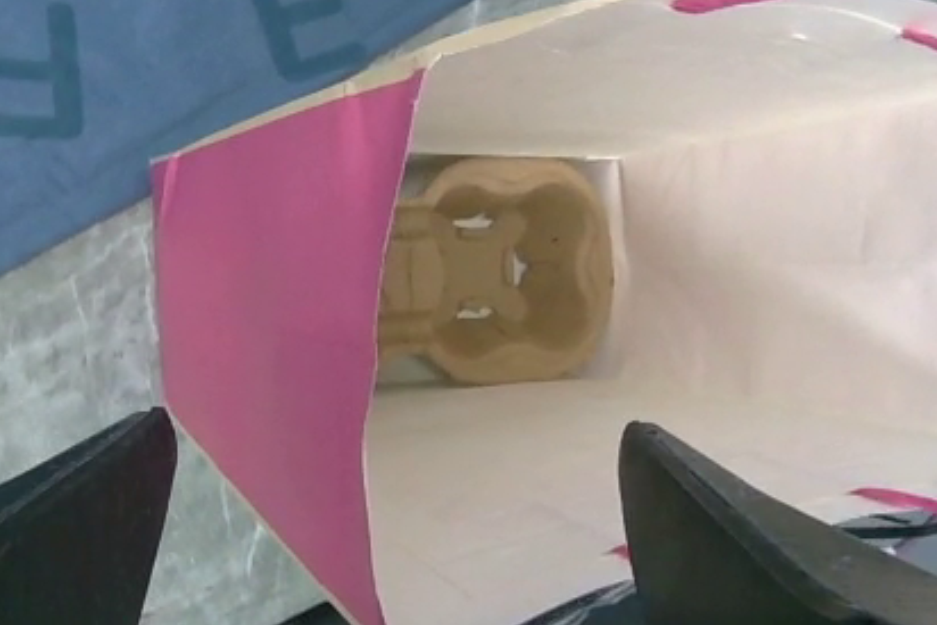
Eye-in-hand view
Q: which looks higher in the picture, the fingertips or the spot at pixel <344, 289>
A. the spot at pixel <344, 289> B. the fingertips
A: A. the spot at pixel <344, 289>
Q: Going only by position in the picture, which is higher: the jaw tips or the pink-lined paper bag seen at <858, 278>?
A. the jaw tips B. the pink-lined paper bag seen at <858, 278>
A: B. the pink-lined paper bag seen at <858, 278>
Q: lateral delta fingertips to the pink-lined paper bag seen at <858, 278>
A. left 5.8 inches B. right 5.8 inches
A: B. right 5.8 inches
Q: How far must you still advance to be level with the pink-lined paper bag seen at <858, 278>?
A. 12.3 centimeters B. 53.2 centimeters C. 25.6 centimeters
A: A. 12.3 centimeters
